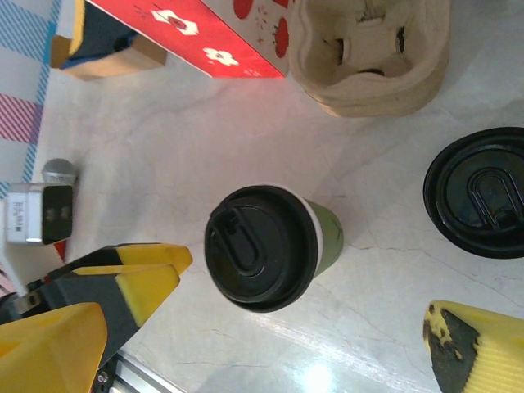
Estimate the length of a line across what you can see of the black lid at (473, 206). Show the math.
True span ≈ 8.4 cm
Edge pixels: (473, 134), (473, 253)
Span in the image = 253 - 134 = 119 px
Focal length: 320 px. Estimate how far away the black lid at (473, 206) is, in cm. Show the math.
Depth = focal length * true span / span in the image = 320 * 8.4 / 119 = 22.6 cm
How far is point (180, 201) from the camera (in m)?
0.43
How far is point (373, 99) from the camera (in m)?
0.23
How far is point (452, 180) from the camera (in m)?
0.24
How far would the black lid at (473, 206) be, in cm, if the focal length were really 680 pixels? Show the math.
Depth = focal length * true span / span in the image = 680 * 8.4 / 119 = 48.0 cm
